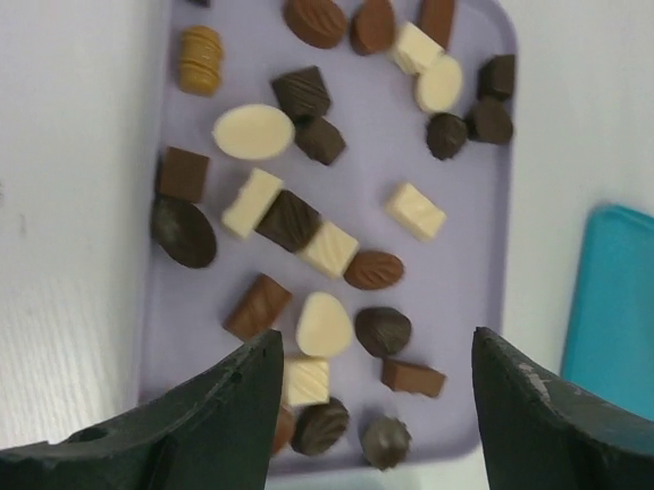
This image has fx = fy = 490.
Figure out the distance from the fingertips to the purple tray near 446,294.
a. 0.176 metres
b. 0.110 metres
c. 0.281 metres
a
